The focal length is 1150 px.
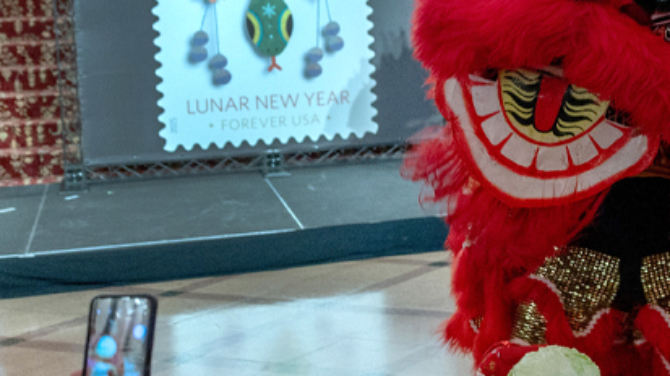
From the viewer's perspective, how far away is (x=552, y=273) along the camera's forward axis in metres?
2.45

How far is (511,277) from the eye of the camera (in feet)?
8.20

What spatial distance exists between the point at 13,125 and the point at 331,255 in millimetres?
3109

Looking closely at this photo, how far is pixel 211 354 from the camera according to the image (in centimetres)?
426

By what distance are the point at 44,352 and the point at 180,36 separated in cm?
421

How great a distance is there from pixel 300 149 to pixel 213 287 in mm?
2893

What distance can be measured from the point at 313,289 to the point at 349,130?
3.04 m

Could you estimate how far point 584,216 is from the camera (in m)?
2.40

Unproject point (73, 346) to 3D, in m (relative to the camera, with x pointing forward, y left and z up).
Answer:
(3.84, 0.88, -0.53)

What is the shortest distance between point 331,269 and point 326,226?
0.91 ft

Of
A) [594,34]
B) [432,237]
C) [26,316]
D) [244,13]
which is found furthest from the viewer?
[244,13]

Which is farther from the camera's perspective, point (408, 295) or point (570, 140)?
point (408, 295)

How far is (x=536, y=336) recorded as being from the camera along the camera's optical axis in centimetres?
245

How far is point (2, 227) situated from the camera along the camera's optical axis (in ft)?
18.1

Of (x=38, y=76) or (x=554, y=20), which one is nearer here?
(x=554, y=20)

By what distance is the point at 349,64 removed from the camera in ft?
27.2

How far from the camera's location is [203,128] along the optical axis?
792 cm

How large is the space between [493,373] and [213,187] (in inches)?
195

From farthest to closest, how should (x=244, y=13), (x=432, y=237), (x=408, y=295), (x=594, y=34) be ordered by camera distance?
(x=244, y=13)
(x=432, y=237)
(x=408, y=295)
(x=594, y=34)

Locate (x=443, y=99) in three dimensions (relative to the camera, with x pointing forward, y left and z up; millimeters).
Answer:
(2468, -233, 190)

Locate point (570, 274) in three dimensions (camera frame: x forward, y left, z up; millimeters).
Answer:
(2443, -497, -183)

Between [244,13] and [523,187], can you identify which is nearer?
[523,187]

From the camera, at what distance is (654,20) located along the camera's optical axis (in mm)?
2284
